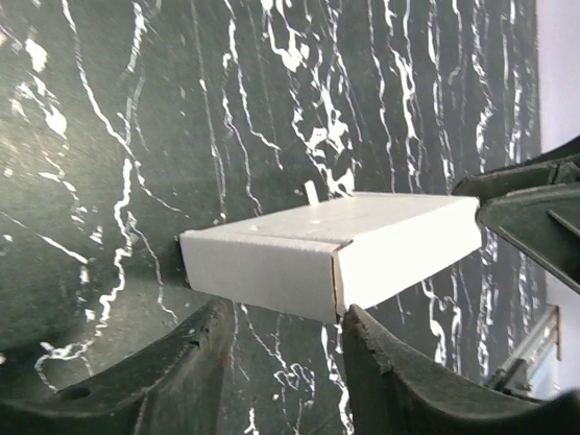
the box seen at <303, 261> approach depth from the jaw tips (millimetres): 13
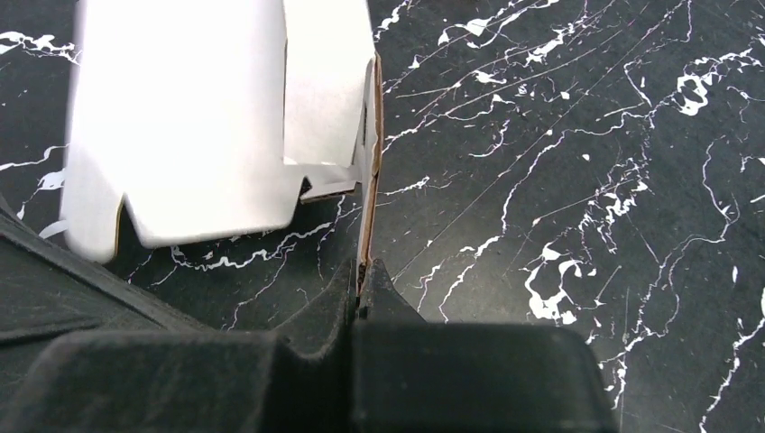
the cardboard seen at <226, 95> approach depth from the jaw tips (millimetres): 77
